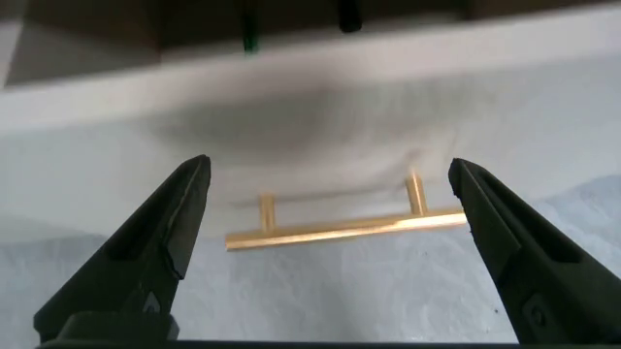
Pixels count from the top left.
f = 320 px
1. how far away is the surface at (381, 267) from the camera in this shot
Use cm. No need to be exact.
62
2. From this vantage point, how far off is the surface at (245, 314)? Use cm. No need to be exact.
63
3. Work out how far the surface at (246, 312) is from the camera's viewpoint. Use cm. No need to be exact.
63
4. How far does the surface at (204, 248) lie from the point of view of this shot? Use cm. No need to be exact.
69
